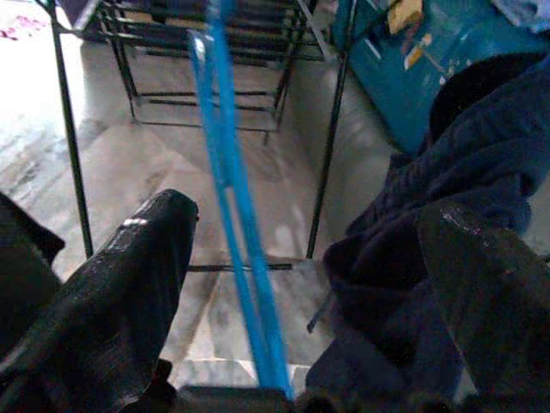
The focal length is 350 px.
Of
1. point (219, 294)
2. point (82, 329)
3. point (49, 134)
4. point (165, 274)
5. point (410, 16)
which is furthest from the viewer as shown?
point (49, 134)

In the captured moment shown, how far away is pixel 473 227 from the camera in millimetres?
80

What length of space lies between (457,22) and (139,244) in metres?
0.596

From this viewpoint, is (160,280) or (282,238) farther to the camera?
(282,238)

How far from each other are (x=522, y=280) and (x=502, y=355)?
1.7cm

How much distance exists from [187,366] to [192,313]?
0.113 m

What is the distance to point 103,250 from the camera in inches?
2.70

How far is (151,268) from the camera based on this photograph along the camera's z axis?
0.229ft

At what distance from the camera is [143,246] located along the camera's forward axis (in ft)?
0.229

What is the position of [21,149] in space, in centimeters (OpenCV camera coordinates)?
(-74.0, -15.9, 102.1)

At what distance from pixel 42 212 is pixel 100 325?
100.4 cm

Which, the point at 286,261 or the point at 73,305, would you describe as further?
the point at 286,261

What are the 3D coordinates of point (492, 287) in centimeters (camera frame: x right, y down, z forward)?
(4.4, 1.7, 7.0)

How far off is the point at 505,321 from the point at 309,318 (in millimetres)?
786

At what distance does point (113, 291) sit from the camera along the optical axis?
2.38 inches

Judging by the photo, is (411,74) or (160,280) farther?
(411,74)

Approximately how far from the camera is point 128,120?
117.2 centimetres

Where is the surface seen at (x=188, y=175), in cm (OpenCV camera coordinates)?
(-25.6, -8.4, 104.5)

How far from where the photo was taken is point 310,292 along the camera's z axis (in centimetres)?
85.5

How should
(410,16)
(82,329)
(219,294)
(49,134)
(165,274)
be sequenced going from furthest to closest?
(49,134) > (219,294) > (410,16) > (165,274) > (82,329)

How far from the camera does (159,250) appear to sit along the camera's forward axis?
0.242ft

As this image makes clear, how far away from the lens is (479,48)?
0.480m

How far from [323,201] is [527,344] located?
2.880 ft
